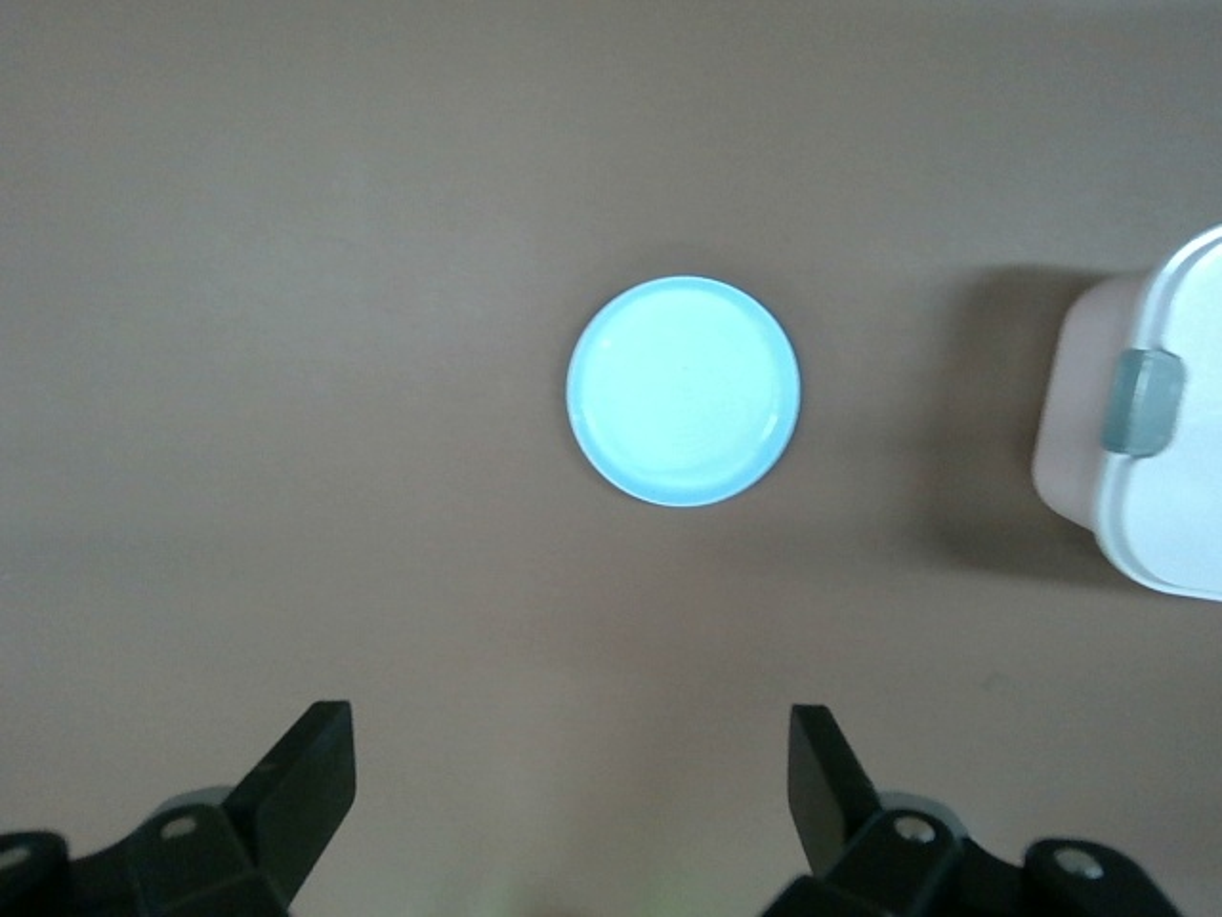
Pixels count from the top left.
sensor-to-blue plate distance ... 0.614 metres
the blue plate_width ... 0.188 metres
